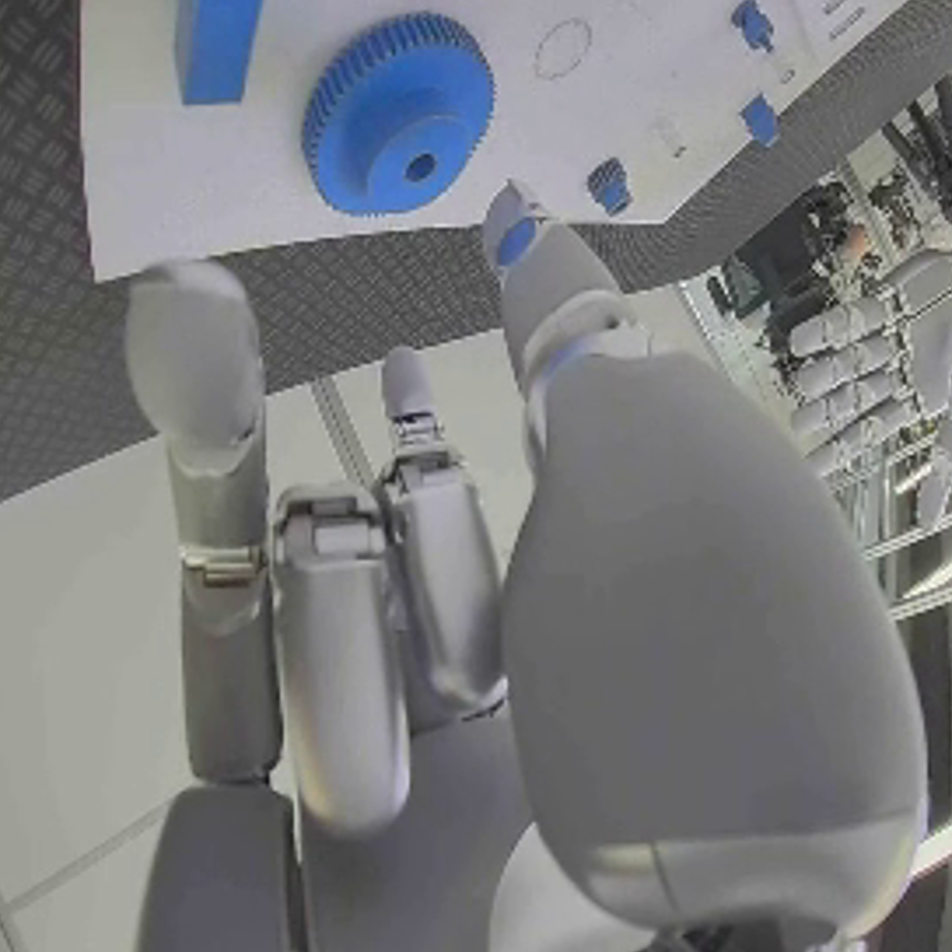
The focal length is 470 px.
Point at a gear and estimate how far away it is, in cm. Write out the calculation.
Pixel: (397, 117)
Opposite edges: (322, 191), (471, 43)
Apparent size = sqrt((471 - 322)^2 + (191 - 43)^2) = 210 px
Actual size ≈ 5.4 cm
Depth = focal length * actual size / apparent size = 470 * 5.4 / 210 = 12.1 cm
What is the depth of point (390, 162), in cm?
12.2
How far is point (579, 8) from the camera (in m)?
0.134
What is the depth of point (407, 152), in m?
0.123
